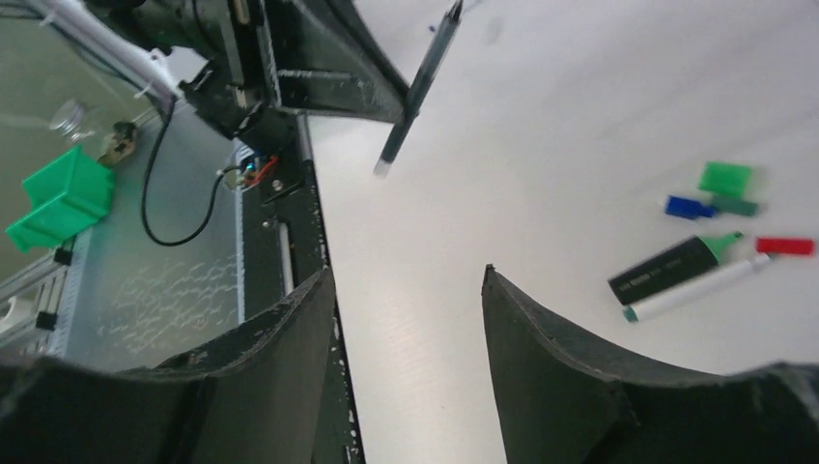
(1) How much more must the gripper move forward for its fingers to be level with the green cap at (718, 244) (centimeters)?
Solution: 10.6
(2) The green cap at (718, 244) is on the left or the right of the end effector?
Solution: right
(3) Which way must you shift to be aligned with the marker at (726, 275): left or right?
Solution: right
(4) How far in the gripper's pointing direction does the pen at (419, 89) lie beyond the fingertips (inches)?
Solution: 4.7
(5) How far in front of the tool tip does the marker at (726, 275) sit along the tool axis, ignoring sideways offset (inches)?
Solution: 3.2
